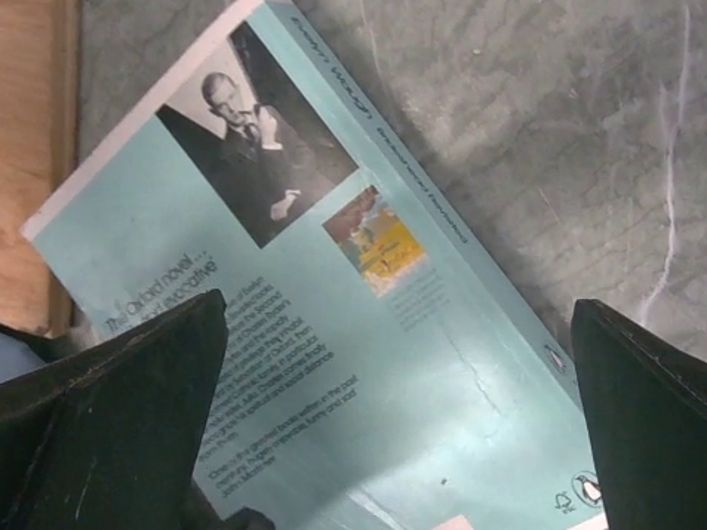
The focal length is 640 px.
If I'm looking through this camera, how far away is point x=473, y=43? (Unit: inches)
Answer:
7.4 in
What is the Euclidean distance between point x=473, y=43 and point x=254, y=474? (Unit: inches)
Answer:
6.5 in
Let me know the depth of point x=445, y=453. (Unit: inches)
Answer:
8.3 in
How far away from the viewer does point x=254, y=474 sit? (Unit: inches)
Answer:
9.3 in
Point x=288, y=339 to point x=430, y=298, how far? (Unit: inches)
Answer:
2.1 in
